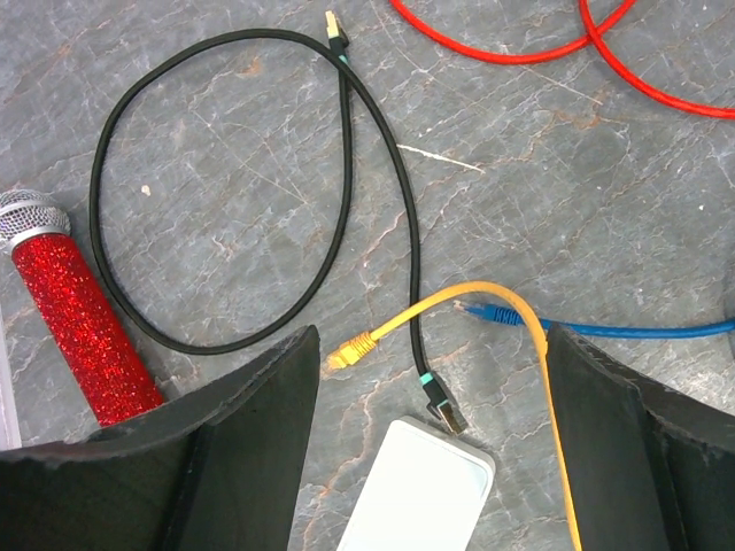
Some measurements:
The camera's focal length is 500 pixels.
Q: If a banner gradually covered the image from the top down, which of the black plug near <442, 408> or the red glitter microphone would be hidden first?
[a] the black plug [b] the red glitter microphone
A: b
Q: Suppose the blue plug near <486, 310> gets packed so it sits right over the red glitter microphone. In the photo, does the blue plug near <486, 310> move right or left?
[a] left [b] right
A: a
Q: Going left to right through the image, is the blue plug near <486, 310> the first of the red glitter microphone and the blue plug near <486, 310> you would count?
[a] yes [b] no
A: b
